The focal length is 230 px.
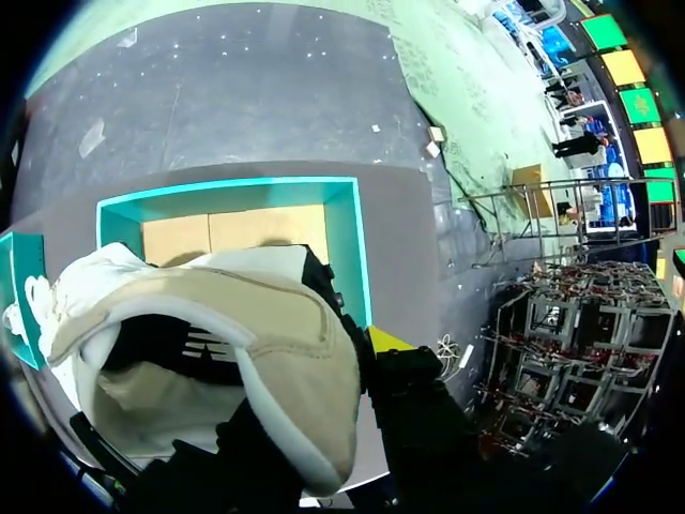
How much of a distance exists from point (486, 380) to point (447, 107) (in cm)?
289.1

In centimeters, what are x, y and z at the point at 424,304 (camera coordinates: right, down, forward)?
(18.7, 14.1, 51.7)

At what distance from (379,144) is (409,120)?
0.404 metres

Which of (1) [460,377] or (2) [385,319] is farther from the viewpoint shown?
(1) [460,377]

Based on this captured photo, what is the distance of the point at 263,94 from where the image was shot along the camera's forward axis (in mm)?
1096

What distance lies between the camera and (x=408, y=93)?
1523 mm

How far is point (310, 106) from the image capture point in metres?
1.213

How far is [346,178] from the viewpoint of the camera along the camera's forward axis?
0.289 m

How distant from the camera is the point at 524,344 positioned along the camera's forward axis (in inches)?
53.50

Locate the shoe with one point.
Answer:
(215, 354)

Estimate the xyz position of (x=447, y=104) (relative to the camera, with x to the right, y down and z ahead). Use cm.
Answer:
(95.7, -134.9, 169.8)

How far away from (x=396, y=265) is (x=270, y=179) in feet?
1.078

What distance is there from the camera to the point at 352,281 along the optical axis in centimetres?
32.9

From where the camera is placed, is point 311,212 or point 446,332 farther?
point 446,332

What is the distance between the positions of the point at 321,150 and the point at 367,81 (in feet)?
2.480

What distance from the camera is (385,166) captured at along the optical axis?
47.9cm

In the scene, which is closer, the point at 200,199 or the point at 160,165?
the point at 200,199

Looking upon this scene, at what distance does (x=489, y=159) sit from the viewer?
1.903 m
